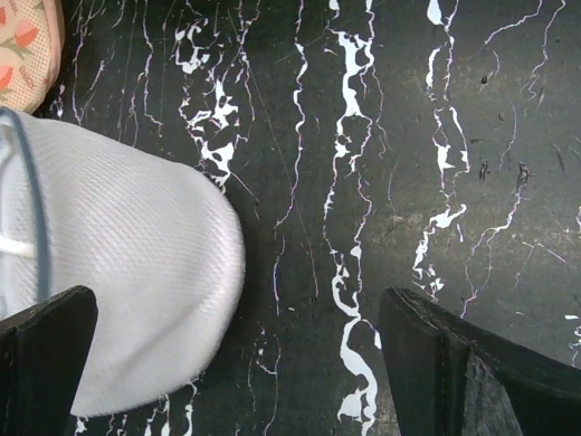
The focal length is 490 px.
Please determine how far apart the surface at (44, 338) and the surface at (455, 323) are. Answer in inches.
3.7 in

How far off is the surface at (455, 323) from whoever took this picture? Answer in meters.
0.112 m

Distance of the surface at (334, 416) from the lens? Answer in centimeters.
30.1 cm

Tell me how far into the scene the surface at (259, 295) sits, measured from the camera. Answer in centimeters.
33.1 cm

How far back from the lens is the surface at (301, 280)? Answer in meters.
0.323 m

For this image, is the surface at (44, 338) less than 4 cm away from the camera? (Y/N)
N

